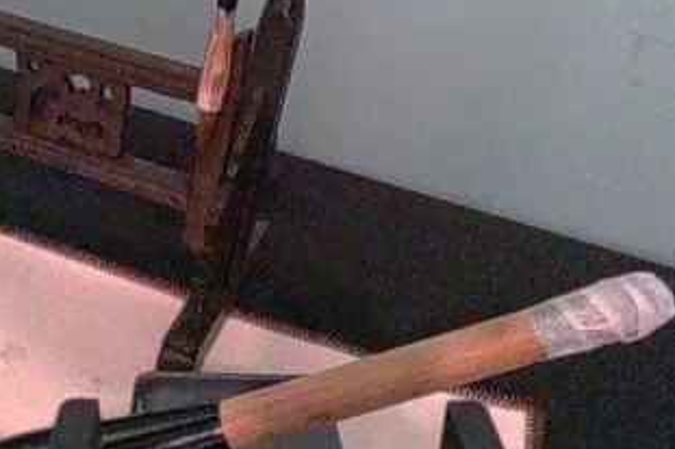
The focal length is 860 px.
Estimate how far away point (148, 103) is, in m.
0.523
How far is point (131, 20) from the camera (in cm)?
50.4
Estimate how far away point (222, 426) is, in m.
0.218
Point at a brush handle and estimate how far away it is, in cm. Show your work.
Pixel: (621, 309)
Opposite edges: (222, 421), (673, 295)
Span in pixels = sqrt((673 - 222)**2 + (421 - 295)**2) = 468 px
Actual span ~ 11.6 cm
Depth = focal length * actual span / span in pixels = 860 * 11.6 / 468 = 21.3 cm
